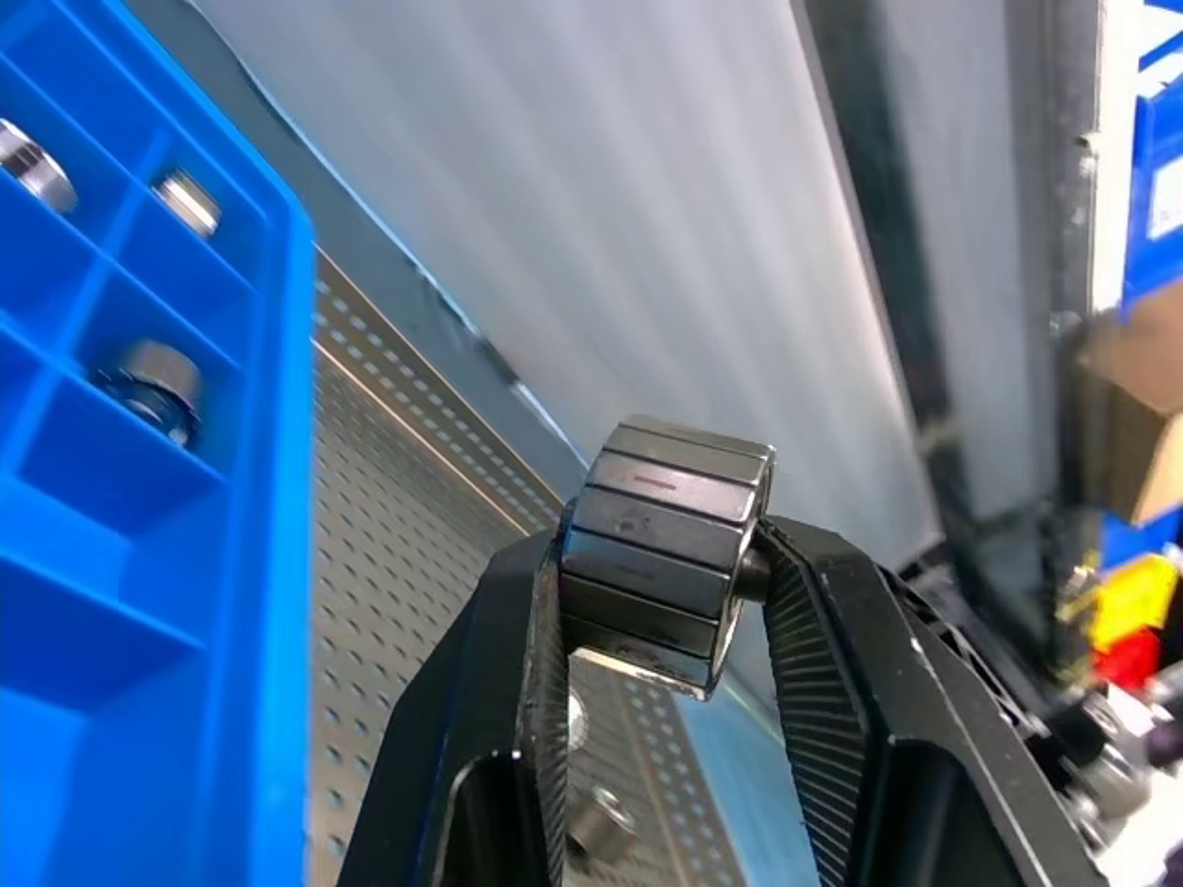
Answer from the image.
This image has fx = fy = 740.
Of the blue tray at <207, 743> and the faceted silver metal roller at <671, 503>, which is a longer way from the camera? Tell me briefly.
The blue tray, it's more distant.
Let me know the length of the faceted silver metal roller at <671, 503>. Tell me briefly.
My estimate is 1.4 inches.
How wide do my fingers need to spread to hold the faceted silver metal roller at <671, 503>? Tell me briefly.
I'd put it at 0.9 inches.
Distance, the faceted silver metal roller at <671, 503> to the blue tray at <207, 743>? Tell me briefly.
Around 4.9 inches.
